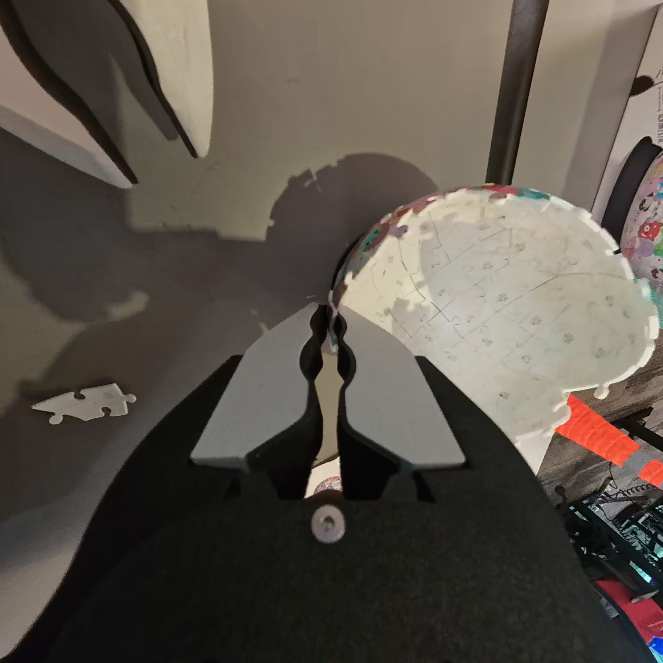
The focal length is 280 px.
Of point x=148, y=465 and point x=530, y=639, nearest the camera position is point x=530, y=639.
The Euclidean distance from point x=345, y=162 to point x=613, y=577 measures 117.9 inches.
From the viewpoint of this photo, point x=613, y=577 is 71.3 inches away.
Out of point x=569, y=142 and point x=345, y=162, the one further from the camera is point x=569, y=142.
The estimated depth of point x=210, y=306 from the camera is 6.6 inches.
The distance from point x=569, y=142 to point x=210, y=306 is 10.5 inches.
The distance from the camera to point x=243, y=365 is 3.5 inches.
